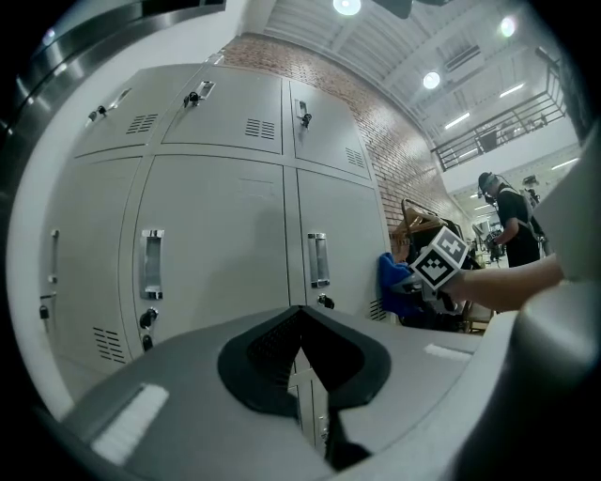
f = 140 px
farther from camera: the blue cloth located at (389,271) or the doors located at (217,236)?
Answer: The blue cloth.
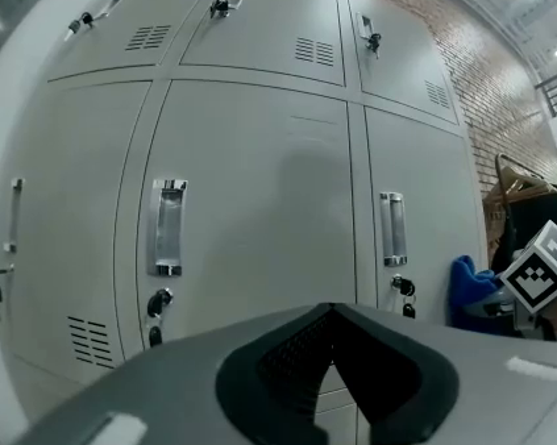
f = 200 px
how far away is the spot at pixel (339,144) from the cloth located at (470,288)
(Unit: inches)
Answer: Approx. 12.0 inches.
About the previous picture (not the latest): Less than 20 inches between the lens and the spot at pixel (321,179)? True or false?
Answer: True.
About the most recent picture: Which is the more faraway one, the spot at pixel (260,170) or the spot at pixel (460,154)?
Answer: The spot at pixel (460,154).
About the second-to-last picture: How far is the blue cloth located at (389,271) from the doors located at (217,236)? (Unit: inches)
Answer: Approx. 14.5 inches.
